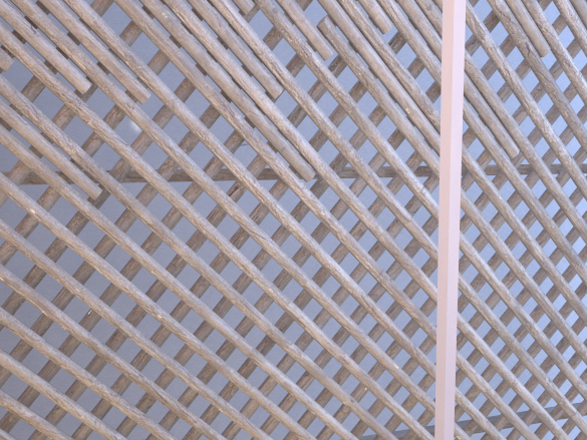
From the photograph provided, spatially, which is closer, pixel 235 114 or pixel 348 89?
pixel 235 114

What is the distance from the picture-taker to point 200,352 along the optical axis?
2.18m

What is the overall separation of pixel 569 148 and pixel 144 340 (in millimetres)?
2376

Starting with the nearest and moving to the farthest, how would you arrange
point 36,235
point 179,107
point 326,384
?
point 179,107, point 326,384, point 36,235

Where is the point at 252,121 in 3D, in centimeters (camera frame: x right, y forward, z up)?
(-9, 221, 22)

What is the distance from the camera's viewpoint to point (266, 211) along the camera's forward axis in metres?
2.29

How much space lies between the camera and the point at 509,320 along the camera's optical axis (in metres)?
2.57

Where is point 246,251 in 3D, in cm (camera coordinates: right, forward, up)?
(-19, 349, -13)

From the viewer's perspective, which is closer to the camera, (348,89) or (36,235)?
(36,235)

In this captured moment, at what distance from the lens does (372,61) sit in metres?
2.31

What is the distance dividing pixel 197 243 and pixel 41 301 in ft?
1.34

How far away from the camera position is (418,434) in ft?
7.93

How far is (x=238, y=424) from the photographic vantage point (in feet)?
7.29

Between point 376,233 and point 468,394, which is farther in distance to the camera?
point 468,394

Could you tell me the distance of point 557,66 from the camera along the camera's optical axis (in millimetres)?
2569

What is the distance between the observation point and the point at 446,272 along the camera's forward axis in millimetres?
573

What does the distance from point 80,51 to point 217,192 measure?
0.40m

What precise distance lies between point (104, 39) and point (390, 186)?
0.79 metres

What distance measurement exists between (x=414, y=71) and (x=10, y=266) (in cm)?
171

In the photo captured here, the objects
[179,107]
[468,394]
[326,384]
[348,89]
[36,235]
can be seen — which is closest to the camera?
[179,107]

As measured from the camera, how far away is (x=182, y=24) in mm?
2206

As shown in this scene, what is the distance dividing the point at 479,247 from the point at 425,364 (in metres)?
0.38

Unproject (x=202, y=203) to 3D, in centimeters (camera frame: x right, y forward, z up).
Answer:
(-35, 344, 4)
